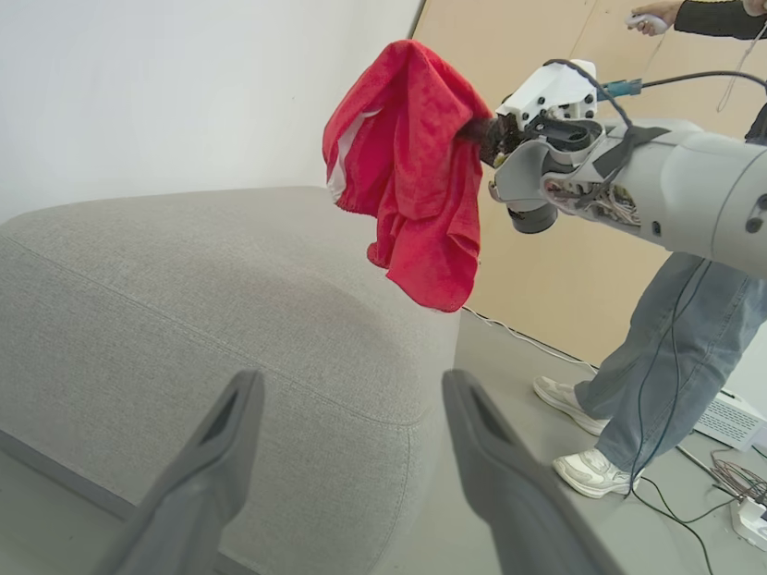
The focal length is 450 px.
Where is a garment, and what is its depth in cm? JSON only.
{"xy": [729, 306], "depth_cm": 88.8}
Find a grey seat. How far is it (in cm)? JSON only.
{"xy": [129, 297], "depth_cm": 43.5}
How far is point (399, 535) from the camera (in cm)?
46.0
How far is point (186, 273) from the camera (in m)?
0.468
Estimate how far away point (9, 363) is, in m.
0.459
